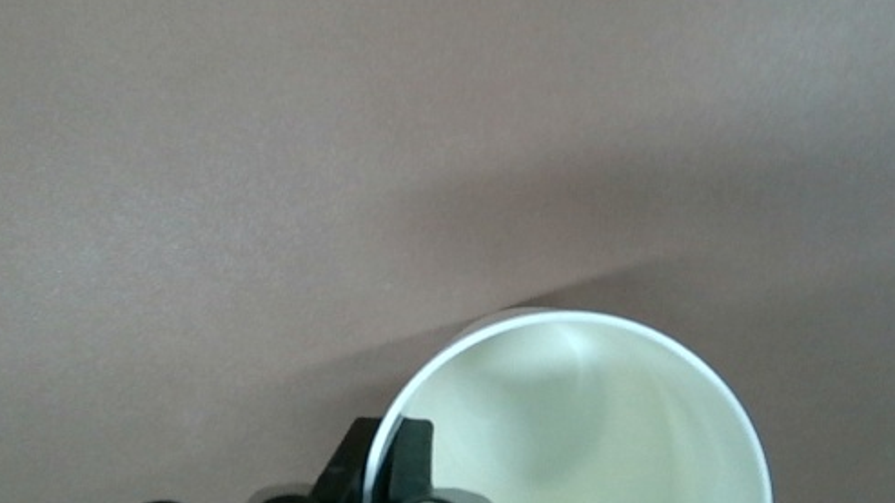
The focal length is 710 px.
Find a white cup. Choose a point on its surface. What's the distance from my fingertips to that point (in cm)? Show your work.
Where the fingertips would meet: at (384, 486), depth ≈ 16.4 cm
White cup: at (587, 416), depth ≈ 20.6 cm
Ahead = object depth - fingertip depth = 20.6 - 16.4 = 4.2 cm
Right of the fingertips ≈ 5.7 cm
Down from the fingertips ≈ -0.5 cm
Distance = √(ahead² + right² + down²) = √(4.2² + 5.7² + (-0.5)²) = 7.1 cm
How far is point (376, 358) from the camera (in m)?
0.21
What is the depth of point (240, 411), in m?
0.22
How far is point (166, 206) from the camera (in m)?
0.22
